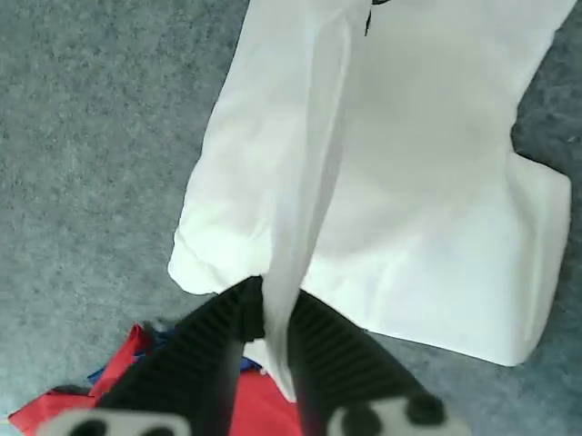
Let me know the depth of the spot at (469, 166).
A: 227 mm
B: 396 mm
A: 227 mm
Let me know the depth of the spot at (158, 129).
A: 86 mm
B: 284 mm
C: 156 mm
B: 284 mm
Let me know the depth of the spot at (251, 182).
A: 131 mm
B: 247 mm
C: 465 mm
B: 247 mm
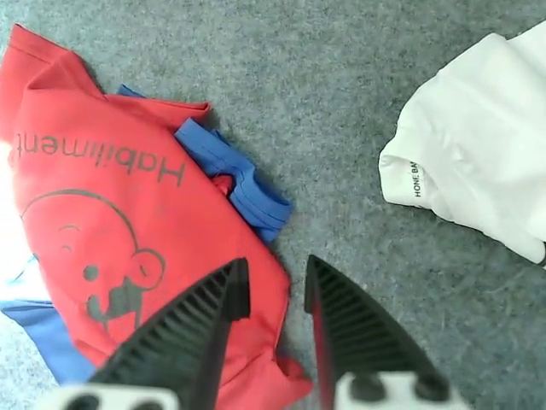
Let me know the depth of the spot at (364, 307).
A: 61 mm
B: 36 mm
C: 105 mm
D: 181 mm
C: 105 mm
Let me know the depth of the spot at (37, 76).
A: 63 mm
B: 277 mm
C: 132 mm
B: 277 mm
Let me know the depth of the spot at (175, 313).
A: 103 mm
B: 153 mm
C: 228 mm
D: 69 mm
A: 103 mm
